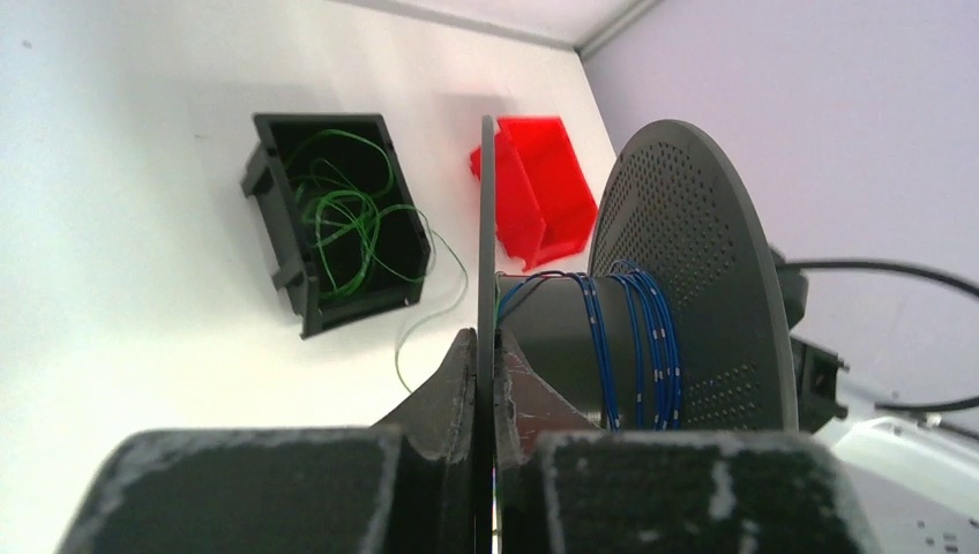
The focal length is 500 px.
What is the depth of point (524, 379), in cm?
10.1
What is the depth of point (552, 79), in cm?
82.6
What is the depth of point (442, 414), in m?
0.082
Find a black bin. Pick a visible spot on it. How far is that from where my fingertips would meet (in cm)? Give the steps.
Where the fingertips would meet: at (486, 337), depth ≈ 14.9 cm
Black bin: at (318, 158), depth ≈ 48.8 cm
Ahead = object depth - fingertip depth = 48.8 - 14.9 = 33.9 cm
Right of the fingertips ≈ -17.0 cm
Down from the fingertips ≈ -13.6 cm
Distance = √(ahead² + right² + down²) = √(33.9² + (-17.0)² + (-13.6)²) = 40.3 cm
